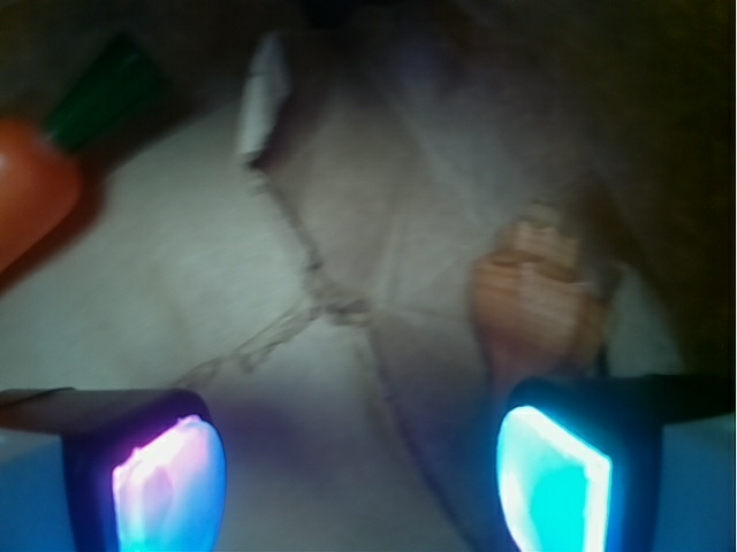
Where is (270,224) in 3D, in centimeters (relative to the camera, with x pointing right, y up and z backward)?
(-2.2, 1.6, -10.6)

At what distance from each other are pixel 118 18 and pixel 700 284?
0.557ft

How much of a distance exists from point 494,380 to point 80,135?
0.406 ft

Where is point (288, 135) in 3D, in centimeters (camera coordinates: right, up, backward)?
(-1.6, 3.9, -10.0)

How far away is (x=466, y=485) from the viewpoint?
0.315 feet

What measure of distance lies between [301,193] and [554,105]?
0.233ft

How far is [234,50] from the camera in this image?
0.360 ft

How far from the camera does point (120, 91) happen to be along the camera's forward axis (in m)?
0.09

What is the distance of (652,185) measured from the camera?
0.09m

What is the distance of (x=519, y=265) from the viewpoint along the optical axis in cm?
8.9

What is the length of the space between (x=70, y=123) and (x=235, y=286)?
2.33 inches

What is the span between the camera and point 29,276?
3.96 inches

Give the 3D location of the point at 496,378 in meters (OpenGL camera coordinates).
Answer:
(0.037, -0.025, -0.095)

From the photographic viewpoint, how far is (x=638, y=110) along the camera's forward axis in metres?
0.09

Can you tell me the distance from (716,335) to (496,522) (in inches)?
3.03

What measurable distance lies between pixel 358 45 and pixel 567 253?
0.268ft

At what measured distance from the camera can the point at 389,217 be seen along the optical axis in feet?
0.35

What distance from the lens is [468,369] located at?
10.1 centimetres
